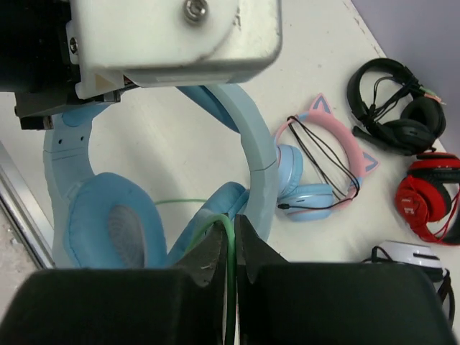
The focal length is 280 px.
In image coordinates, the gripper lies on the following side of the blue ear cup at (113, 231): right.
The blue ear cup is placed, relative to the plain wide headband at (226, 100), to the left in this shot.
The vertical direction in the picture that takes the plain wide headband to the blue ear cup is down.
